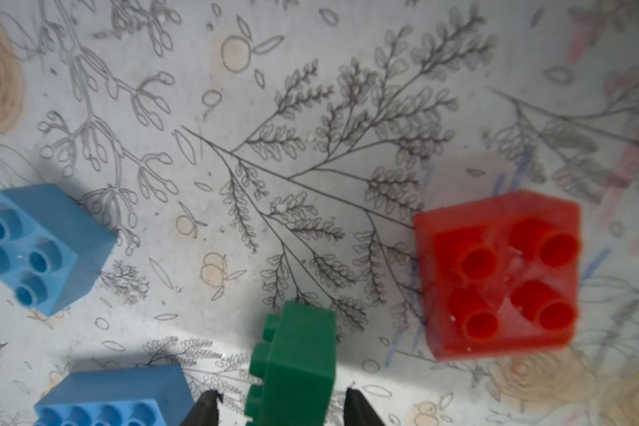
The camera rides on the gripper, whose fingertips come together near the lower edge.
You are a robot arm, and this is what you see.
claw tip to the dark green oblong plastic brick near (x=294, y=357) distance - 2.9 cm.
